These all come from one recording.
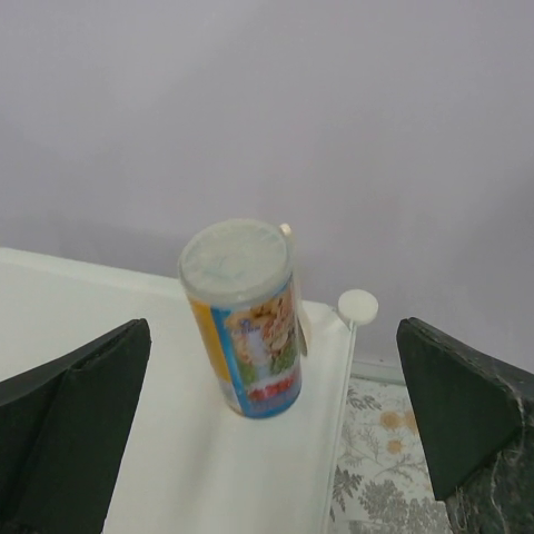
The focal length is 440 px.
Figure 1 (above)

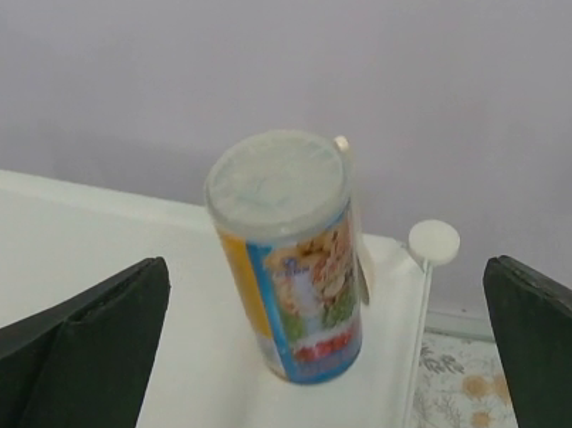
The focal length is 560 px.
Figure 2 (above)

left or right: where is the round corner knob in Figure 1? right
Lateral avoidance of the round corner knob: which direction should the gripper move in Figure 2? left
